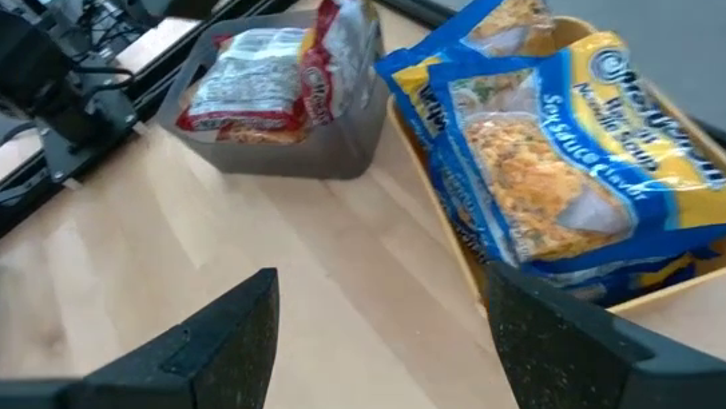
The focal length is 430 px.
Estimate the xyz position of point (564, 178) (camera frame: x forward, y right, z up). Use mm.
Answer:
(221, 100, 13)

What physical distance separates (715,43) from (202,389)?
1816 mm

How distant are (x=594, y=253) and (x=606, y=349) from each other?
6.74 inches

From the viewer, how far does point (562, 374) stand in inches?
3.00

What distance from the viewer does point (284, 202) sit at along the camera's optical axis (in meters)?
0.408

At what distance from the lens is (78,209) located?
493 mm

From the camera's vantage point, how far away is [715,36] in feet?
4.634

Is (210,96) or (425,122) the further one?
(210,96)

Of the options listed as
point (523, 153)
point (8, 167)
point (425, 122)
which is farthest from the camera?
point (8, 167)

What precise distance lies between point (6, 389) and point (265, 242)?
0.364 m

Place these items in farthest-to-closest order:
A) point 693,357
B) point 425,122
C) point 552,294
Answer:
point 425,122 → point 552,294 → point 693,357

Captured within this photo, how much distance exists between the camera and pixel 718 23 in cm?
143.6

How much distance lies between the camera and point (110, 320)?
15.59 inches

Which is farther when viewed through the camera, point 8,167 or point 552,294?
point 8,167

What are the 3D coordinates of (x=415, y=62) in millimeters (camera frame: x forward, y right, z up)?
(286, 33, 92)

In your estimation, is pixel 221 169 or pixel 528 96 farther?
pixel 221 169

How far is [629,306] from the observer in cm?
21.3

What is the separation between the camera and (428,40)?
29.6 cm

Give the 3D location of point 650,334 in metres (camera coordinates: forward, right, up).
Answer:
(0.073, 0.047, -0.021)

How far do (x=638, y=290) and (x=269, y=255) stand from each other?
0.273 meters

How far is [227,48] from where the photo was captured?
40.7cm

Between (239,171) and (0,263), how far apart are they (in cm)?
32.3

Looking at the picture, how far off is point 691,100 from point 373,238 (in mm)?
1390
